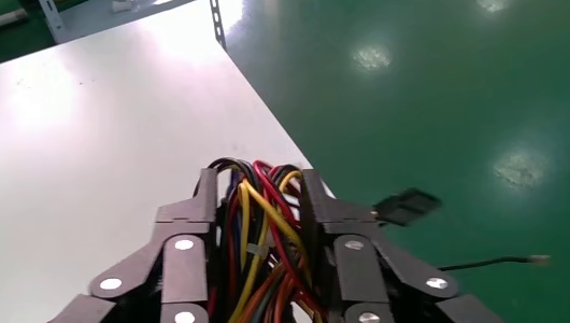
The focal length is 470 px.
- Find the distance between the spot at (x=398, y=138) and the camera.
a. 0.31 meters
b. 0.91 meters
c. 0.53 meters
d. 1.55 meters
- d
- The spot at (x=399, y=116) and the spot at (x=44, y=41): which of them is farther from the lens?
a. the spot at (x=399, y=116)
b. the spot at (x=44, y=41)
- b
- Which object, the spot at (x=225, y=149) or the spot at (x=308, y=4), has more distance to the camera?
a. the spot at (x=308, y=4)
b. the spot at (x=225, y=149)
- a
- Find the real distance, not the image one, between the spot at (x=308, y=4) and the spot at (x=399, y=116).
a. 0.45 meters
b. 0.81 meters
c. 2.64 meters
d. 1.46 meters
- b
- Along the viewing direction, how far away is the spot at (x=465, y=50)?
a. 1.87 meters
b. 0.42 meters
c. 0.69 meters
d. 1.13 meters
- a
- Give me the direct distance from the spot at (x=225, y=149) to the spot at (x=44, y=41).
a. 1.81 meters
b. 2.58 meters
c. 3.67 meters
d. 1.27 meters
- a
